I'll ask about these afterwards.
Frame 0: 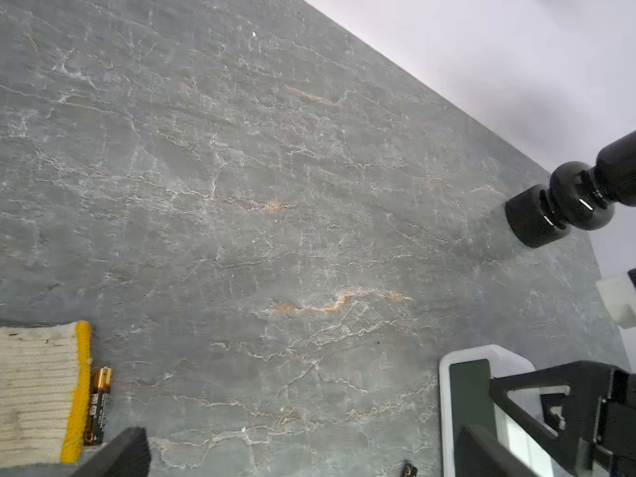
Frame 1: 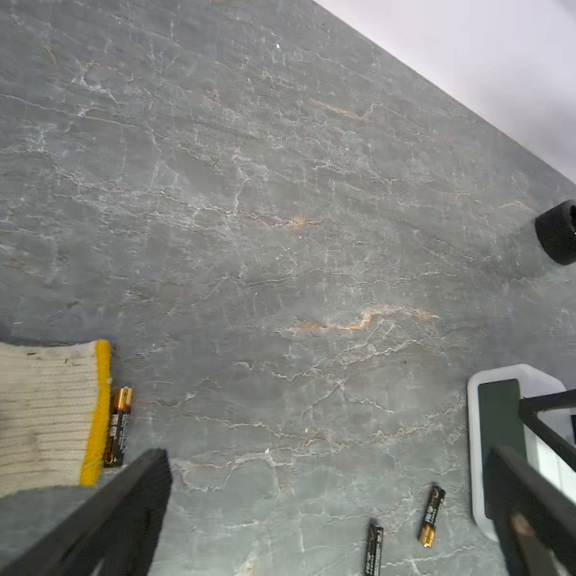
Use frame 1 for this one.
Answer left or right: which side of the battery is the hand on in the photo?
right
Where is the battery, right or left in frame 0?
left
